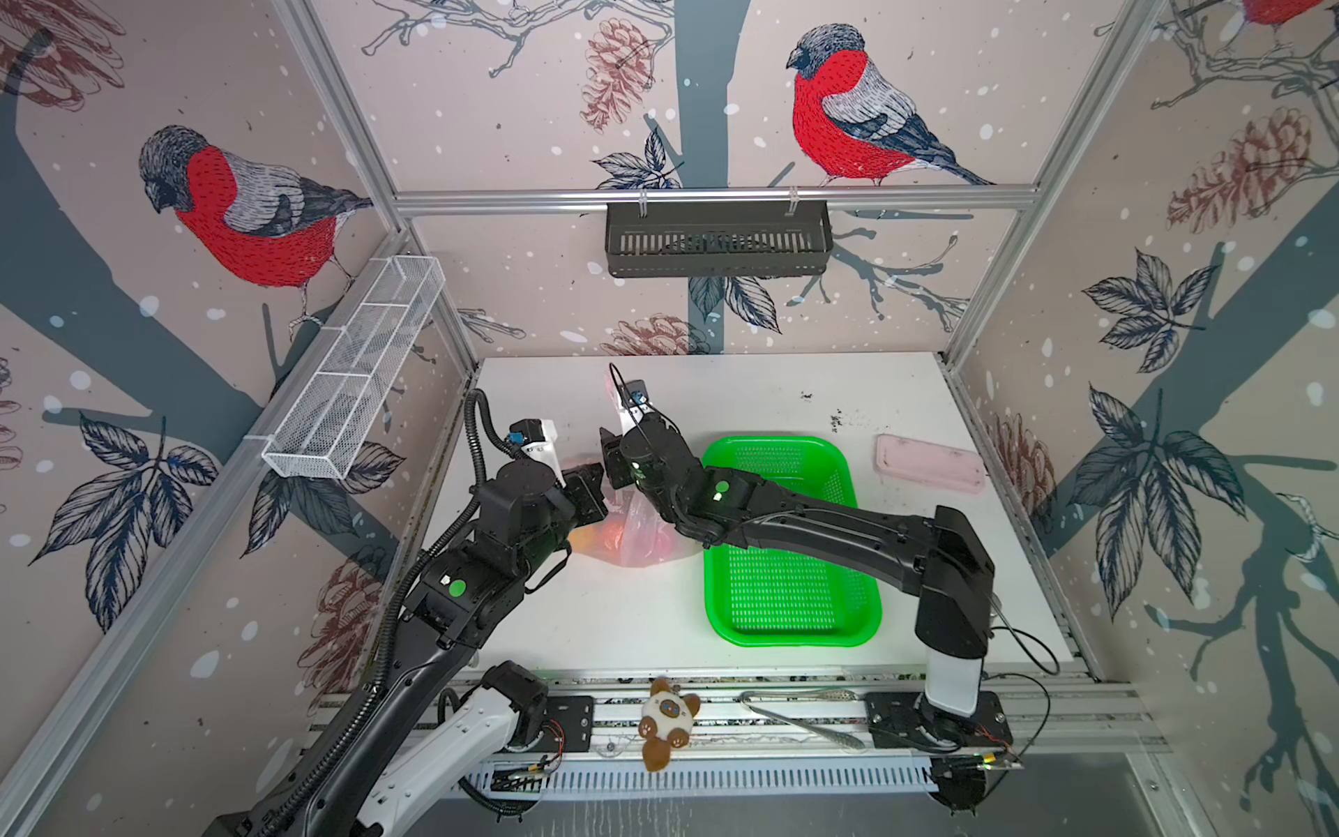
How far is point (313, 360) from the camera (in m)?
0.739
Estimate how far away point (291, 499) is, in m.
0.733
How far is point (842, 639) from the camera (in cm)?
73.5
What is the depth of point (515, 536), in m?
0.497
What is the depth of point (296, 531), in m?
0.739
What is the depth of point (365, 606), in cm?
88.3
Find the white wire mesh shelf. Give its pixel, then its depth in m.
(383, 319), 0.889 m
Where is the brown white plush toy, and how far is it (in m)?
(669, 715), 0.726 m
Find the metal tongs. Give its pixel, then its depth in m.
(839, 695), 0.771 m
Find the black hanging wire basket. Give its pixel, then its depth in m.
(635, 247), 0.963 m
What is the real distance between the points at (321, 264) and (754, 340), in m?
0.882
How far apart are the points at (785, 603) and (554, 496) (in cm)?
52.7
